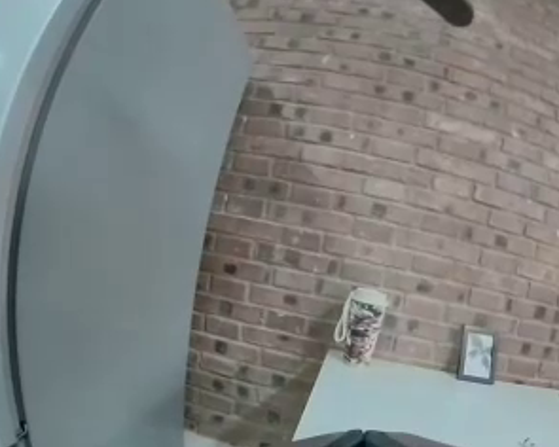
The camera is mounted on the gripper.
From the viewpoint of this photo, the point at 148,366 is 55.8 cm away.
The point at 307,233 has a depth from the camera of 75.8 cm.
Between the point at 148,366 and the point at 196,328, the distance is 24.7 cm.
